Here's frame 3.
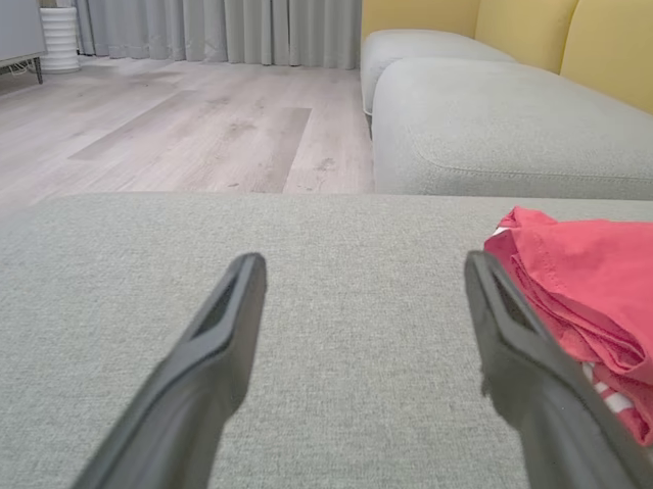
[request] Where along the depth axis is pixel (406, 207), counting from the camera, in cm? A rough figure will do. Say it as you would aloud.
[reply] Forty-four centimetres.
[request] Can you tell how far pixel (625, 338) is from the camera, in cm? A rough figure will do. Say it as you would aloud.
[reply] Twenty-two centimetres.
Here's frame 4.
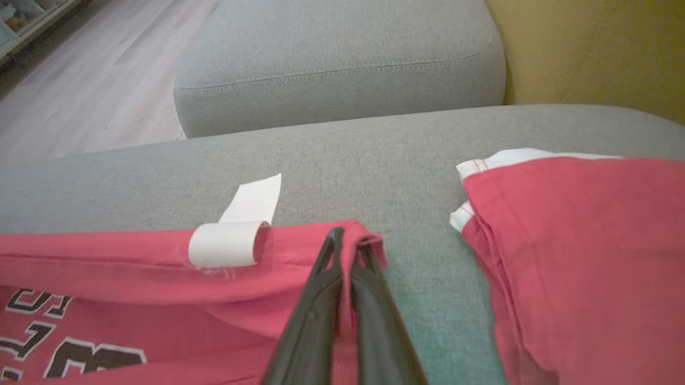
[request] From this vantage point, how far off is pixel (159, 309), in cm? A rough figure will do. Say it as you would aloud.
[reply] Sixteen centimetres.
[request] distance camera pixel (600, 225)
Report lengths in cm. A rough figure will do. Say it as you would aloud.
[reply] Thirteen centimetres.
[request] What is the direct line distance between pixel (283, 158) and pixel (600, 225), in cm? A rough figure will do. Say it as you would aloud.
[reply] Twenty-two centimetres.
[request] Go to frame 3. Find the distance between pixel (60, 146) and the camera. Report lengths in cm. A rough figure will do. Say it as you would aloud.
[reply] One hundred seventy-four centimetres.
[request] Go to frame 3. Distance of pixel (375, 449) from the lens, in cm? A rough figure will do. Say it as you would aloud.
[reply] Twenty-one centimetres.
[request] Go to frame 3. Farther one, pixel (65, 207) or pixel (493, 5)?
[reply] Pixel (493, 5).
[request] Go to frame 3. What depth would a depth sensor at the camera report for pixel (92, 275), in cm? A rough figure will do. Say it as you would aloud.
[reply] Thirty-three centimetres.
